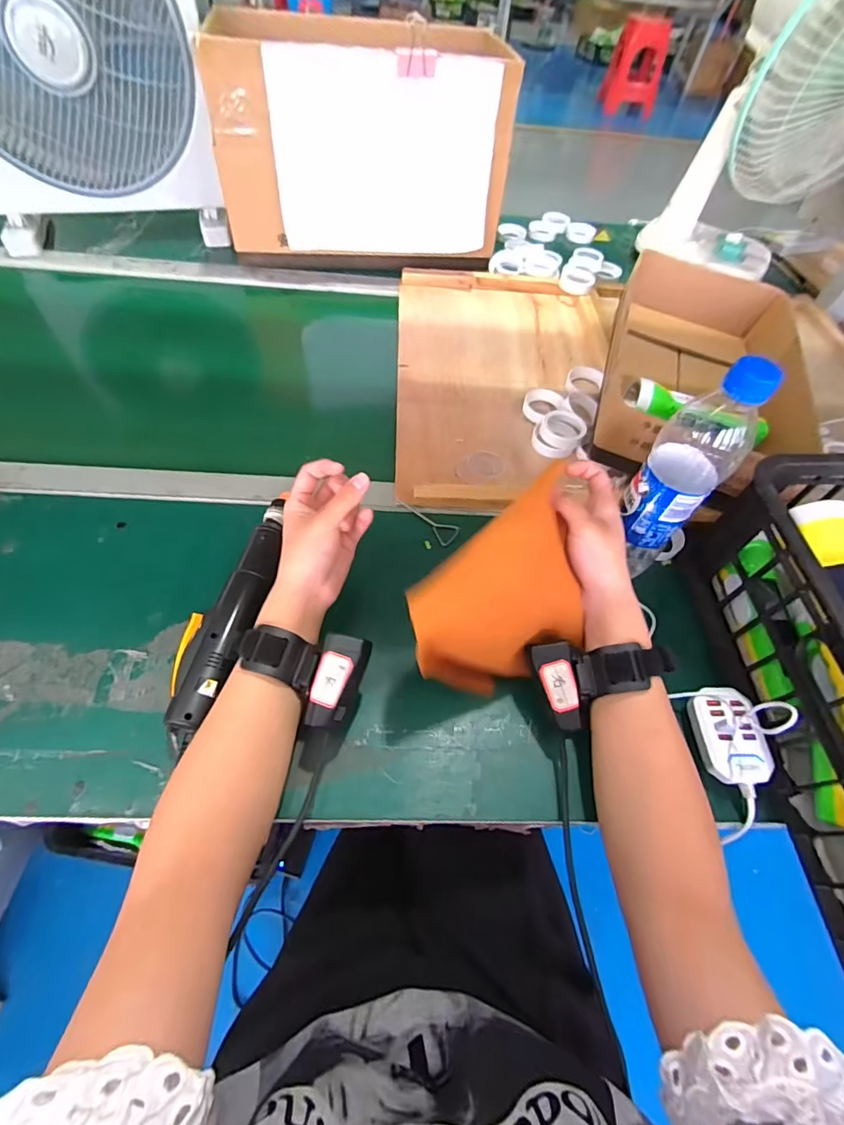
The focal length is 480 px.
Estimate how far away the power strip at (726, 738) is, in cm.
39.7
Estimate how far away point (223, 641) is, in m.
0.405
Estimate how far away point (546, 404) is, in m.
0.612
